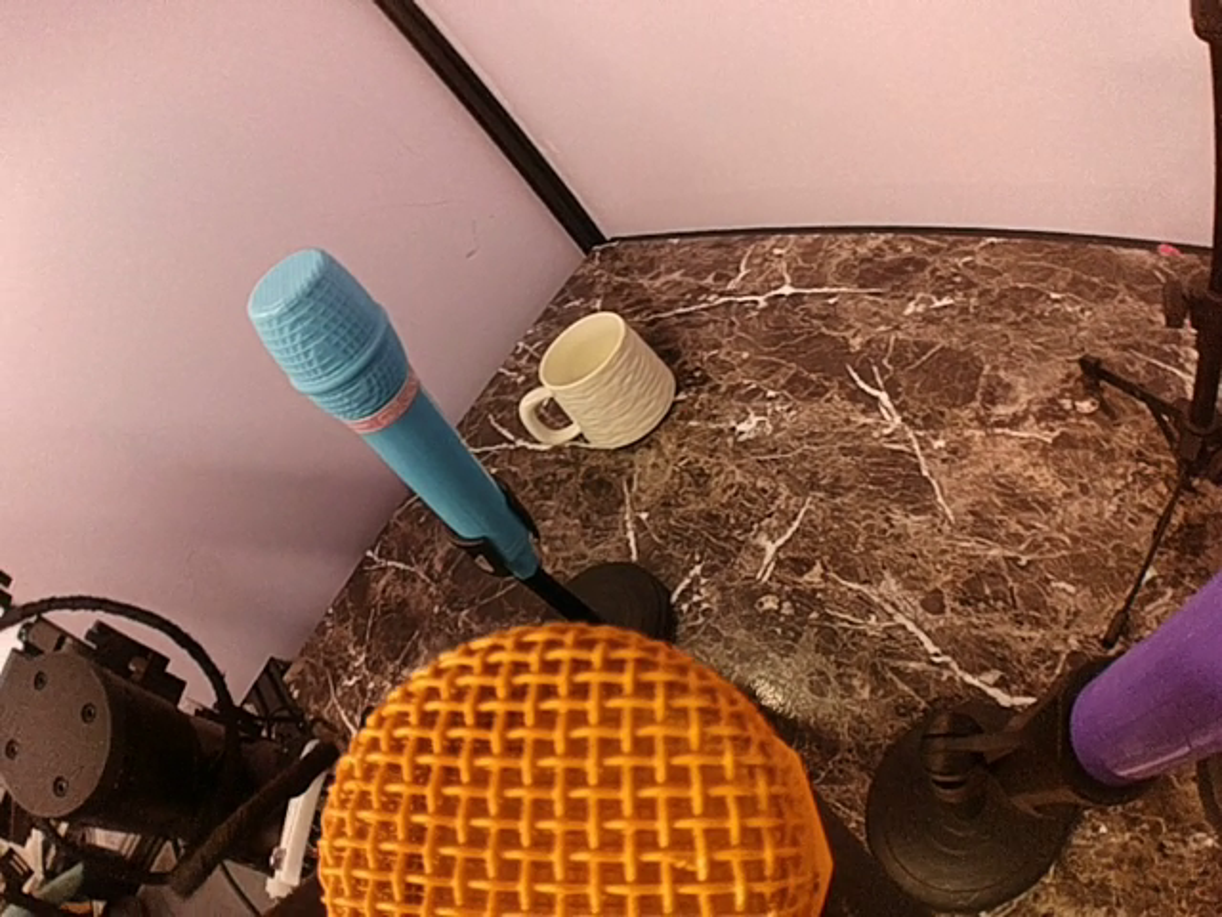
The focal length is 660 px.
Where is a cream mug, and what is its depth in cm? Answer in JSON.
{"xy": [604, 377], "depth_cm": 53.7}
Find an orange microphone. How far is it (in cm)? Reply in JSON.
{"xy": [566, 768], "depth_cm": 6.4}
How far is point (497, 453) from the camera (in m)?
0.70
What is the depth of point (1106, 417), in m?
0.34
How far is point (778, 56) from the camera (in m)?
0.49
